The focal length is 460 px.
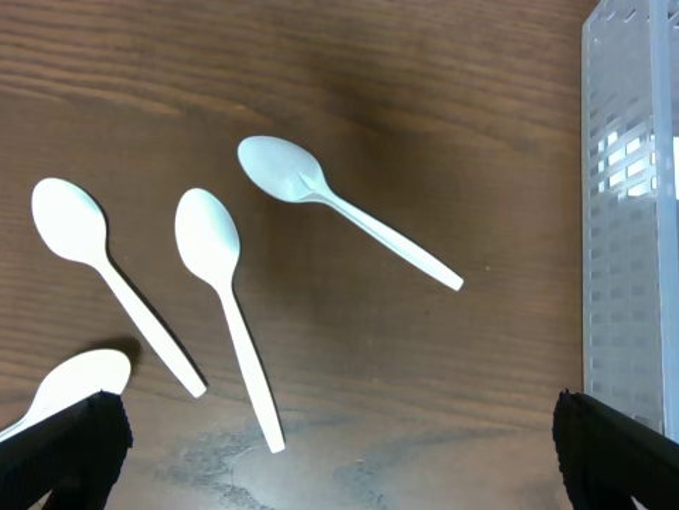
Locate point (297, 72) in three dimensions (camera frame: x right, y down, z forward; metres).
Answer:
(-0.028, -0.123, 0.311)

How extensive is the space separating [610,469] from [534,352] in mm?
229

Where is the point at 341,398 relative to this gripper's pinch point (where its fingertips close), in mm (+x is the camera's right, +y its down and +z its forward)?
(3, 53, 183)

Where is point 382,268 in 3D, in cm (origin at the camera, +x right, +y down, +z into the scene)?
(2.7, 0.9, 29.3)

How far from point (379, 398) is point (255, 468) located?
0.084 metres

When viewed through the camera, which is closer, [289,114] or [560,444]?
[560,444]

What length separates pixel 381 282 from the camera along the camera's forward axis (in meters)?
0.291

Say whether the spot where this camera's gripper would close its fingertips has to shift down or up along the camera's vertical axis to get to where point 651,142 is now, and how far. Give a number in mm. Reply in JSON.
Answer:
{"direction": "up", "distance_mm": 91}

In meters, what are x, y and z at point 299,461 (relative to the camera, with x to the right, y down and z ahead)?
(-0.024, 0.122, 0.270)

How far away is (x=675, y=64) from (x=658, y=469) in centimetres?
36.4

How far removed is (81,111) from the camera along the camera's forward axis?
29.7 centimetres

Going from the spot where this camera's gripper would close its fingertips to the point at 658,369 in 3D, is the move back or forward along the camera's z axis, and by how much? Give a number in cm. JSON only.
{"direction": "forward", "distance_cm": 12.0}

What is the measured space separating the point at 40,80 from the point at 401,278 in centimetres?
27.0

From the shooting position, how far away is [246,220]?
292mm

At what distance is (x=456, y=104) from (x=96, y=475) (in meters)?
0.300

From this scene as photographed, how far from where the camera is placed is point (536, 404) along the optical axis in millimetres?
285

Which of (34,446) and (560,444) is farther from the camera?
(560,444)

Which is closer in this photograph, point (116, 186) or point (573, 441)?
point (573, 441)

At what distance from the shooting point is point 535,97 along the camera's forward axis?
320mm

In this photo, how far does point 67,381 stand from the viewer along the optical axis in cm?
26.2

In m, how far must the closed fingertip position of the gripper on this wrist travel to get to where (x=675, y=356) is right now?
0.195

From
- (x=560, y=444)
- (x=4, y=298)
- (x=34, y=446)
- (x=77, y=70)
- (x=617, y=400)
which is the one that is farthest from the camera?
(x=77, y=70)

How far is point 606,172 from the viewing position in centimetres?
28.3

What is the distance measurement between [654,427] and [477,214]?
0.493 ft

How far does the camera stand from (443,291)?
29.3 centimetres

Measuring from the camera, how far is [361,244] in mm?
294

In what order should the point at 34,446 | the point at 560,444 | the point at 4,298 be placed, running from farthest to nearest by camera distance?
the point at 4,298 → the point at 560,444 → the point at 34,446
